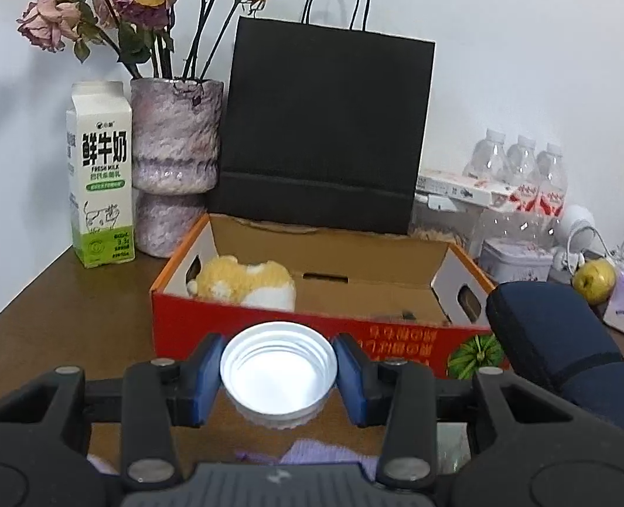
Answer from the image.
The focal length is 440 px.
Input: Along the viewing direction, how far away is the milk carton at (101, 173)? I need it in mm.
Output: 480
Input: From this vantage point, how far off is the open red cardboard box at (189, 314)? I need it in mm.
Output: 341
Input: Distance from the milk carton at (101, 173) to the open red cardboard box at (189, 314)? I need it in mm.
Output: 254
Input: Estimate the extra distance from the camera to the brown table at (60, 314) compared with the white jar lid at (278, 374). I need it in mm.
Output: 274
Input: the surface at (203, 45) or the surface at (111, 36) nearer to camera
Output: surface at (111, 36)
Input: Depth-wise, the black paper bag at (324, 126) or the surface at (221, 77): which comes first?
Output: black paper bag at (324, 126)
